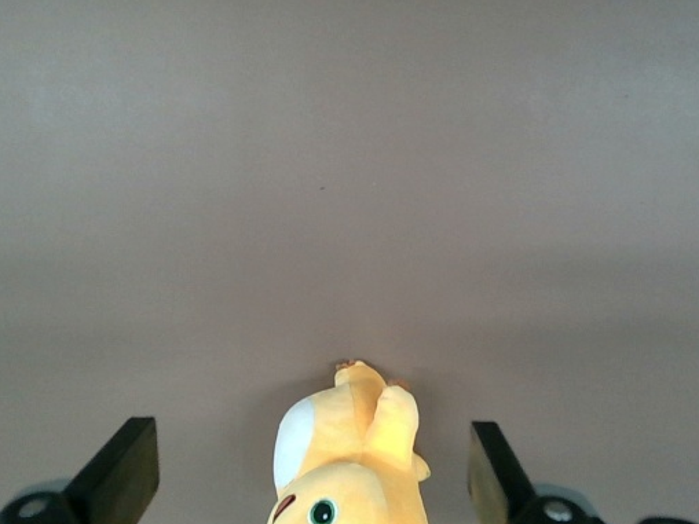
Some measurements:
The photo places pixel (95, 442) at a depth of 625 mm.
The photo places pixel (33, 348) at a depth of 568 mm.
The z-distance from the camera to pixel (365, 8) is 496 mm.
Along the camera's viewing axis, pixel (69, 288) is 555 mm out.
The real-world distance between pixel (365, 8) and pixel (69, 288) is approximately 398 mm.
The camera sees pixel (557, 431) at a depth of 565 mm.
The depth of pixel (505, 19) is 495 mm.
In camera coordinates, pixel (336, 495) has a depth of 446 mm.
